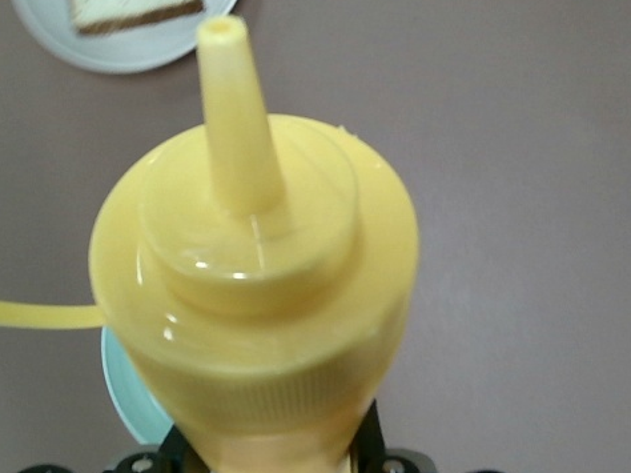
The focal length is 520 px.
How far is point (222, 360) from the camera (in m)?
0.082
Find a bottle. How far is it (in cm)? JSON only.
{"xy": [254, 248], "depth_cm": 8.3}
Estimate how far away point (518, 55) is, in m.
0.392
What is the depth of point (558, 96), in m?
0.388
